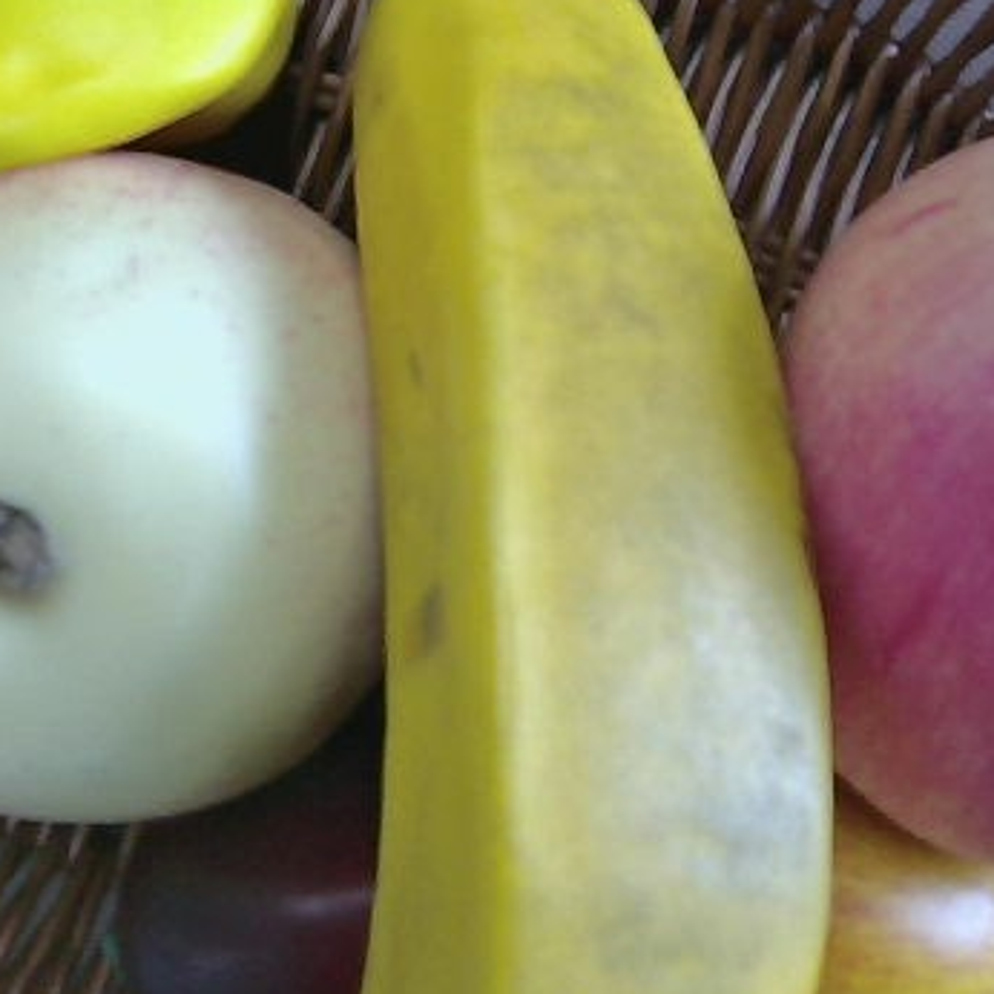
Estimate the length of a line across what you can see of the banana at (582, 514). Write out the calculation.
True size: about 4.0 cm
Edges: (386, 509), (802, 521)
Size in pixels = sqrt((802 - 386)^2 + (521 - 509)^2) = 416 px
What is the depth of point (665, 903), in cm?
10.9
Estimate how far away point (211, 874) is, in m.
0.159
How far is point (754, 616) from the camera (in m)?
0.117
